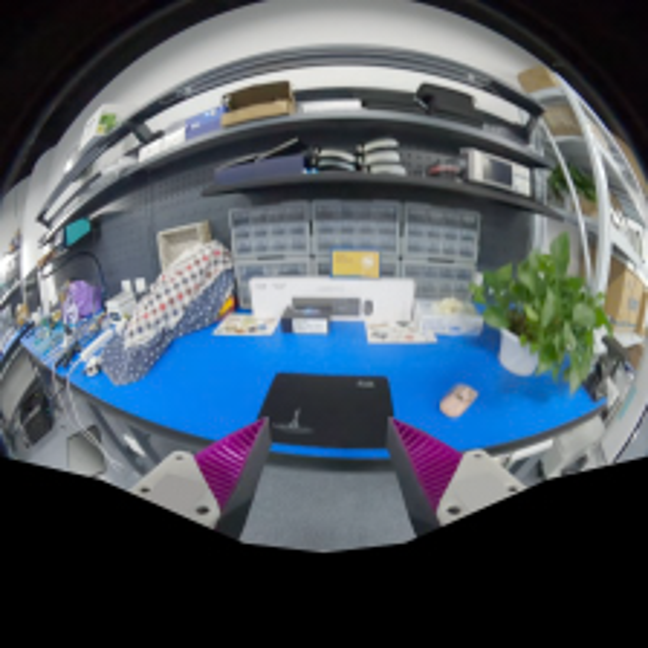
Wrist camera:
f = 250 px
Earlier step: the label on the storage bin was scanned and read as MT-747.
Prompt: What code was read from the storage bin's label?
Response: MT-747

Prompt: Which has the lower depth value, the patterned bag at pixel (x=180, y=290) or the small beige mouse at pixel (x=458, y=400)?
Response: The small beige mouse

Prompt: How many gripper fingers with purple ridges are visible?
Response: Two

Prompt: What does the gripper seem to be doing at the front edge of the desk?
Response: It seems to be gripping or positioning a flat black mat-like item between its fingers.

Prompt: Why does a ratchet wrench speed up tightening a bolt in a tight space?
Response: It turns the bolt in one direction and swings back freely, so it needn't be lifted off and repositioned.

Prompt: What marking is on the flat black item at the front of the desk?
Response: A small light-coloured design

